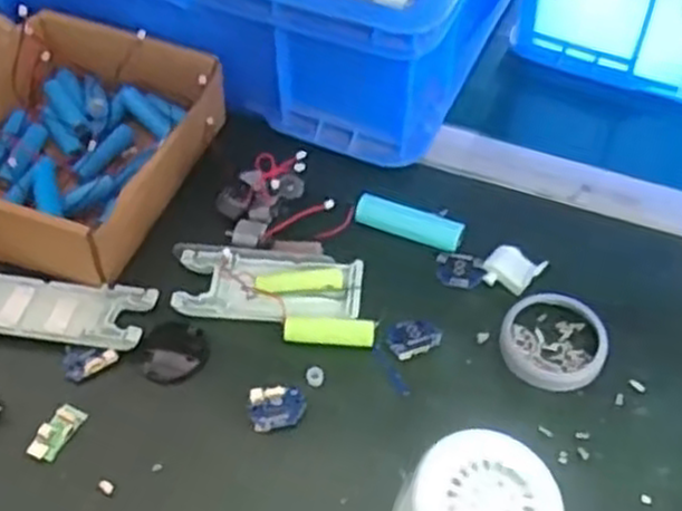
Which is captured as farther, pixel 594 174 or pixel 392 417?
pixel 594 174

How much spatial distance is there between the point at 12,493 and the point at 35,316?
10.3 centimetres

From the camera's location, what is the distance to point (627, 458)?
0.44 m

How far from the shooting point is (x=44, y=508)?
0.43m

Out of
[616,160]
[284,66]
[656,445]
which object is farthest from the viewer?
[616,160]

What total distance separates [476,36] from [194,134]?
0.22 m

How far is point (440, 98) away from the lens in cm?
58.3

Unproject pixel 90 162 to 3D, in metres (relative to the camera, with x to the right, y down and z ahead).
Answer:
(-0.158, -0.059, 0.555)

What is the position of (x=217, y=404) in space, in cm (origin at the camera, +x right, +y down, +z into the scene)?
(-6.5, 7.9, 46.1)

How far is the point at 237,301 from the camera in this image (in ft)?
1.62

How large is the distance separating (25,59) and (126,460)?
0.953 feet

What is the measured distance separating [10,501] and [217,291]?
0.15 m

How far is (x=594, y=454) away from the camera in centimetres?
44.2

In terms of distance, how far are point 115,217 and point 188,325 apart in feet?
0.24

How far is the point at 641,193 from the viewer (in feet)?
1.85

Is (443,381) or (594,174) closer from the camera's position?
(443,381)

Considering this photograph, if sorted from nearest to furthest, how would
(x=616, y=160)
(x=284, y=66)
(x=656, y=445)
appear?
(x=656, y=445), (x=284, y=66), (x=616, y=160)

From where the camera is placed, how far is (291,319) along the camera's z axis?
18.95 inches

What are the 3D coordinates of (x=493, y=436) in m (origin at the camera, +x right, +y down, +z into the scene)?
(0.061, 0.072, 0.345)

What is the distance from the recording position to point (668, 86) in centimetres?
60.7

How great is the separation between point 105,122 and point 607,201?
1.090ft

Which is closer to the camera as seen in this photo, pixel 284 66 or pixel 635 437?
pixel 635 437

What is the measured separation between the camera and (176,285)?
0.50m
